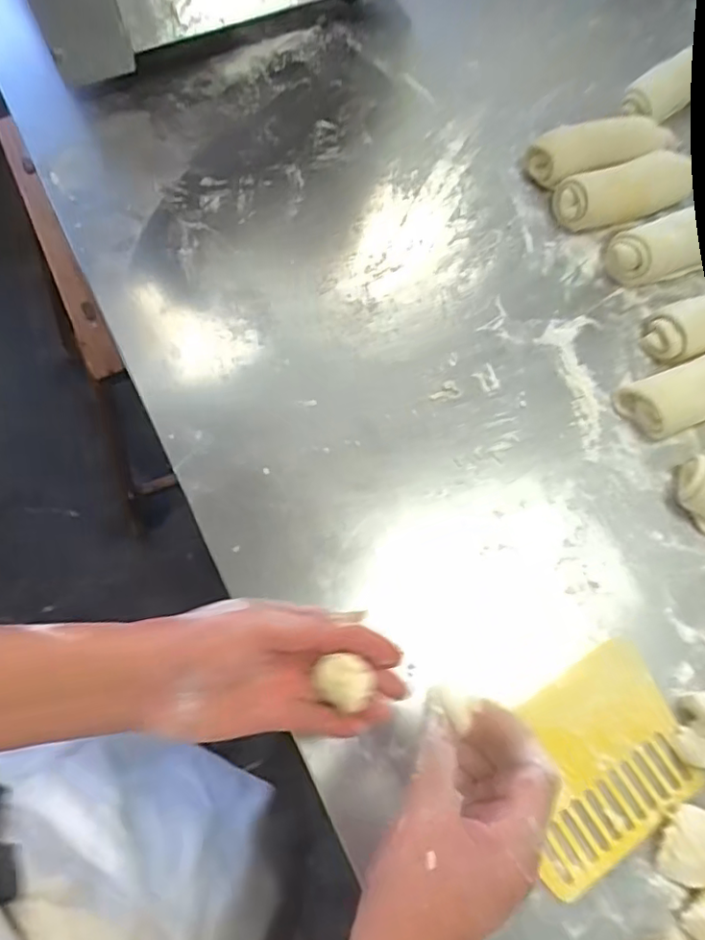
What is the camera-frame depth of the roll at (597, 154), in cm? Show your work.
Edge pixels: (526, 177), (668, 128)
Actual span parallel to the image plane ≈ 16.6 cm
Apparent span = √((668 - 526)² + (177 - 128)²) = 150 px
Focal length ≈ 570 px
Distance from the camera = focal length × actual span / apparent span = 570 × 16.6 / 150 = 63.1 cm
